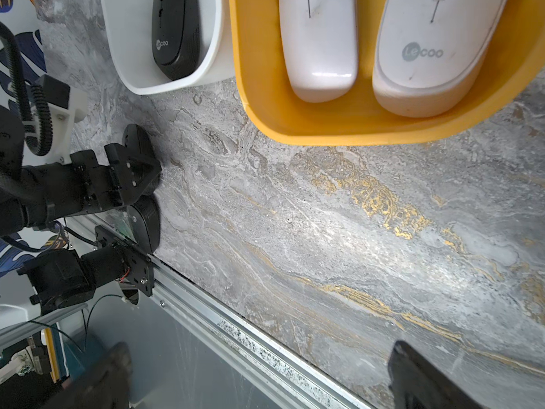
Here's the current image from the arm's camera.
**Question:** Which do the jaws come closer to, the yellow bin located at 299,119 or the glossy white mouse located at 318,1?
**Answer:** yellow bin

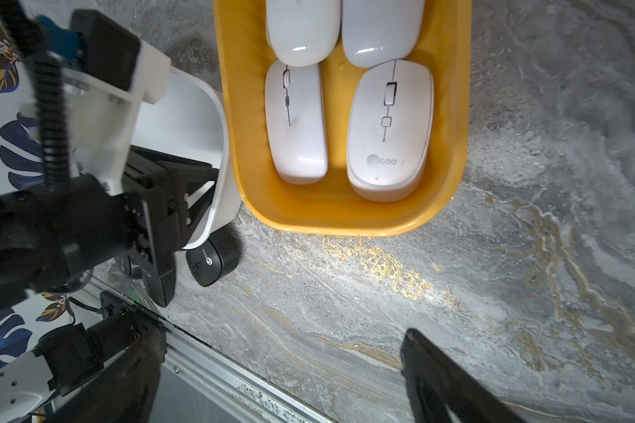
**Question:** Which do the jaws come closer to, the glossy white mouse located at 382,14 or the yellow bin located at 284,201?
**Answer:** yellow bin

